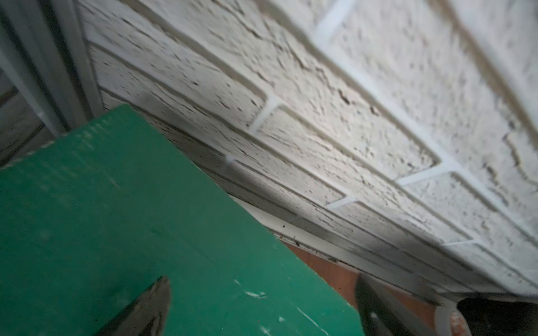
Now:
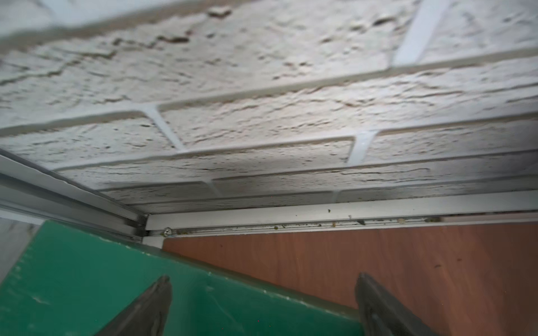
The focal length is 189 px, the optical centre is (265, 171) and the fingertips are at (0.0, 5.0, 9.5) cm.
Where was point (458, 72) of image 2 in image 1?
[406, 199]
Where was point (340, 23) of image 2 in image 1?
[400, 153]
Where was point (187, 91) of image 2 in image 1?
[311, 116]
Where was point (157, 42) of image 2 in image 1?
[335, 90]
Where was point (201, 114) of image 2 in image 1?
[298, 129]
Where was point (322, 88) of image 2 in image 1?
[364, 167]
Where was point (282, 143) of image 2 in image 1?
[311, 173]
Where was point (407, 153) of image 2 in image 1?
[355, 218]
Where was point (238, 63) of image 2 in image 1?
[351, 130]
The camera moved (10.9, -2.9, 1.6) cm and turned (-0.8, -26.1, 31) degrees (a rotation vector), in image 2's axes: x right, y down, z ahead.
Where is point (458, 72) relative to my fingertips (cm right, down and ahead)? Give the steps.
Match in image 1: (406, 199)
Lens distortion: small
Corrected for the turn = (406, 199) rotated by (0.8, 26.1, -31) degrees = (615, 48)
Parallax in x = 615 - 458 = 157 px
Pixels from centre = 615 - 265 = 350 px
Depth = (focal length * move right - pixels from centre * move ahead) / parallax = (189 * 10.9 - 350 * 1.6) / 157 = (2060.1 - 560) / 157 = 1500.1 / 157 = 9.6 cm
Right of the camera: about 9.9 cm
Down from the camera: about -4.7 cm
Offset = (right, down, depth) - fingertips = (9.9, -4.7, 9.6) - (0.0, 5.0, 9.5) = (9.9, -9.7, 0.1) cm
Would the fingertips close on that exact spot? no
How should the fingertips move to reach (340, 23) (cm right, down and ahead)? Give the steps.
Match in image 1: (400, 153)
Lens distortion: small
Corrected for the turn = (400, 153) rotated by (0.8, 26.1, -31) degrees = (547, -5)
Parallax in x = 547 - 340 = 207 px
Pixels from centre = 547 - 265 = 282 px
Depth = (focal length * move right - pixels from centre * move ahead) / parallax = (189 * 10.9 - 282 * 1.6) / 207 = (2060.1 - 451.2) / 207 = 1608.9 / 207 = 7.8 cm
Right of the camera: about 3.1 cm
Down from the camera: about -5.8 cm
Offset = (right, down, depth) - fingertips = (3.1, -5.8, 7.8) - (0.0, 5.0, 9.5) = (3.1, -10.8, -1.7) cm
Would the fingertips close on that exact spot? no
